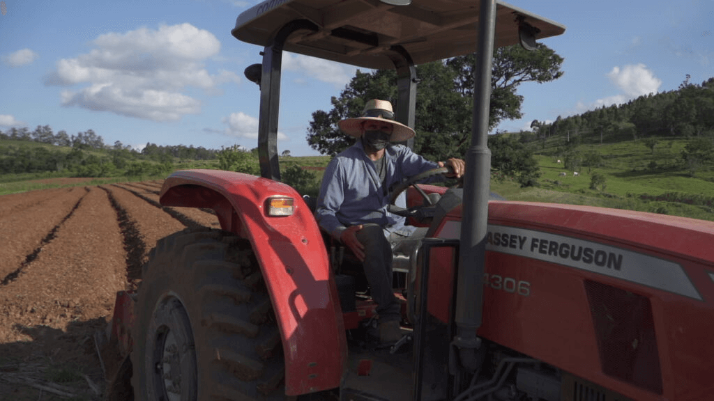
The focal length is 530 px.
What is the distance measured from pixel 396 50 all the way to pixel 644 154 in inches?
3416

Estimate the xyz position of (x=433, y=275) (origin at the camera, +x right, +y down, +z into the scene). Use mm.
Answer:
(291, 285, 2016)

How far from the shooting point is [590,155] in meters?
75.2

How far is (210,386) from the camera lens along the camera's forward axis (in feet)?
7.06

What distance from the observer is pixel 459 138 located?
941 inches

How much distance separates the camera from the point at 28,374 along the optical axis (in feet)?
12.1

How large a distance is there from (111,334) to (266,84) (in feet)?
7.53

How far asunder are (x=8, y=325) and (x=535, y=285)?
495 cm

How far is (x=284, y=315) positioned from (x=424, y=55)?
1916 millimetres

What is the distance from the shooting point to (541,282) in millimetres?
1657

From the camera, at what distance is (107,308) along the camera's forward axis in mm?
5574

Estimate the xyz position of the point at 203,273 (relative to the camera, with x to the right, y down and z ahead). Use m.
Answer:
(-0.68, 0.32, 2.36)

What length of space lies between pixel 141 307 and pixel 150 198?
23800 mm

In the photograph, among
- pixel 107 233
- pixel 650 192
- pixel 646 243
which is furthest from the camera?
pixel 650 192

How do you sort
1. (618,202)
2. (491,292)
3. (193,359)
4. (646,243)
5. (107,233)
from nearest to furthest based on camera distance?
1. (646,243)
2. (491,292)
3. (193,359)
4. (107,233)
5. (618,202)

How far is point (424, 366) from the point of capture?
1.96 metres

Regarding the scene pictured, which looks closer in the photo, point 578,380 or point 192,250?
point 578,380

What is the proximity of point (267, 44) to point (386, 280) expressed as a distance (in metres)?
1.34

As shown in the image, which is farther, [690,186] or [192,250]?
[690,186]

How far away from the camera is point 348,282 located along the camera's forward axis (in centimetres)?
251

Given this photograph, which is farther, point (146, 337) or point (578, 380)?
point (146, 337)

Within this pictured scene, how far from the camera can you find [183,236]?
107 inches

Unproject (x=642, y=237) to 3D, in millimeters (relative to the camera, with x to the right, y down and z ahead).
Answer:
(777, 101, 1440)
